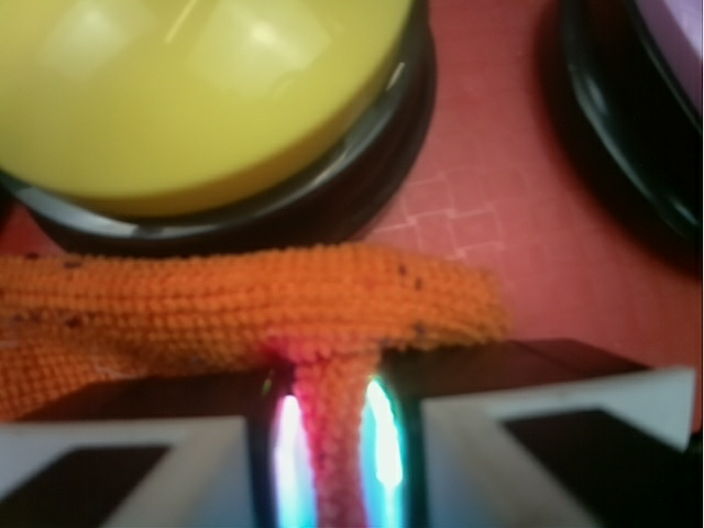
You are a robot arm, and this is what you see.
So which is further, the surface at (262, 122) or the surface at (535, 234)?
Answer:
The surface at (535, 234)
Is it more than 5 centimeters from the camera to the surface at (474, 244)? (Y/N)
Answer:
Y
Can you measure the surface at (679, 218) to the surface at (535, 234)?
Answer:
2.6 centimeters
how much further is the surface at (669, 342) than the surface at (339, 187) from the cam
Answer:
2.3 centimeters
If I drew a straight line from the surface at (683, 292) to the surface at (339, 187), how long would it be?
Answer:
8.2 centimeters
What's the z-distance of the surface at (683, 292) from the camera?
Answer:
7.2 centimeters
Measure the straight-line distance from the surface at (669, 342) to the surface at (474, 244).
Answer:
4.8 centimeters
